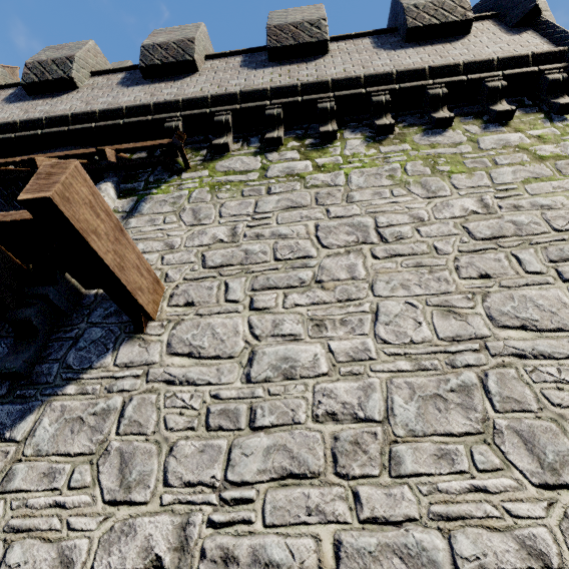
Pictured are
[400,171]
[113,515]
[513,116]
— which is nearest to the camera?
[113,515]

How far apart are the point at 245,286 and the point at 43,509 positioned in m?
2.84

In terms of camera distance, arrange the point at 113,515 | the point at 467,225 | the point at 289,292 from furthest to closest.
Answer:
1. the point at 467,225
2. the point at 289,292
3. the point at 113,515

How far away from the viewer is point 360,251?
416 cm

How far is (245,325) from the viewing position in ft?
12.0

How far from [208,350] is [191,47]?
745 cm

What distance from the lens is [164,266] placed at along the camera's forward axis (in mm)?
4442

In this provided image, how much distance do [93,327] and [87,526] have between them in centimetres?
211

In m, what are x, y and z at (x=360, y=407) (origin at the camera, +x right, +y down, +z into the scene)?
(0.70, 1.15, 2.94)

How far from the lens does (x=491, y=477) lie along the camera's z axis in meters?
2.47

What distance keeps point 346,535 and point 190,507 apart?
1.27 meters

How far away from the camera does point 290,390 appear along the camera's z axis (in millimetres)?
3125

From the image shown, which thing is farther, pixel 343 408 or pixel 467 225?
pixel 467 225

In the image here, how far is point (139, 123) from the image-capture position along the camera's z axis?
21.7 ft

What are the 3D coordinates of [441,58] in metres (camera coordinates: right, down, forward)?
(3.07, -4.41, 6.43)

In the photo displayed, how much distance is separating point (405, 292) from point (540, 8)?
7.48 meters

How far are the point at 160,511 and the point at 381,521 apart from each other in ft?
5.88

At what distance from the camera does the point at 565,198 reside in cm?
429

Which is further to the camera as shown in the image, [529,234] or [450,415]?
[529,234]

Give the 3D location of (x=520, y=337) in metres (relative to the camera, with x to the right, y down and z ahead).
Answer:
(2.36, 0.53, 3.17)

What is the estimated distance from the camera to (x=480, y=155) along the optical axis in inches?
201

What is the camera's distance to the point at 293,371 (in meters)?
3.25

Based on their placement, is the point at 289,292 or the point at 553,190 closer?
the point at 289,292
